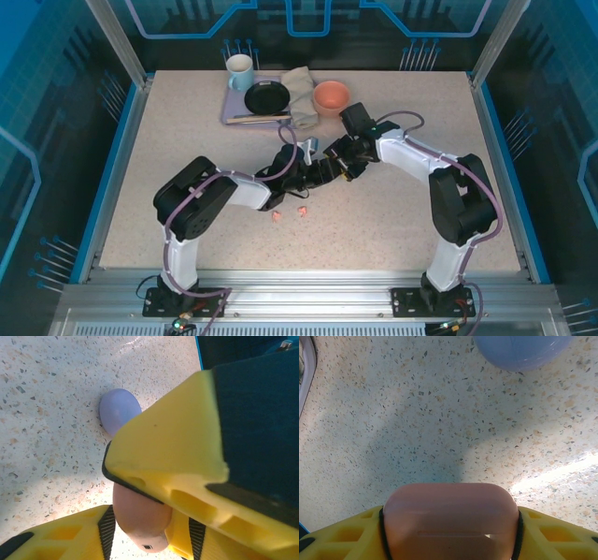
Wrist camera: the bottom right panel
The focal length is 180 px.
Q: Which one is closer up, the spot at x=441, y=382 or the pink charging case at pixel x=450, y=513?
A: pink charging case at pixel x=450, y=513
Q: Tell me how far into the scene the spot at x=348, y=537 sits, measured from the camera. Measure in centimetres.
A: 6.5
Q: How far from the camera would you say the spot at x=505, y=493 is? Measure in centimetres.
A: 7.4
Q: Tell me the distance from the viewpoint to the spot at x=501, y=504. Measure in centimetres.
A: 6.8
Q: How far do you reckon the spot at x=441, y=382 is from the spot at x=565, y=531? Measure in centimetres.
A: 11.1
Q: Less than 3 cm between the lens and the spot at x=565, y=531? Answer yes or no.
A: no
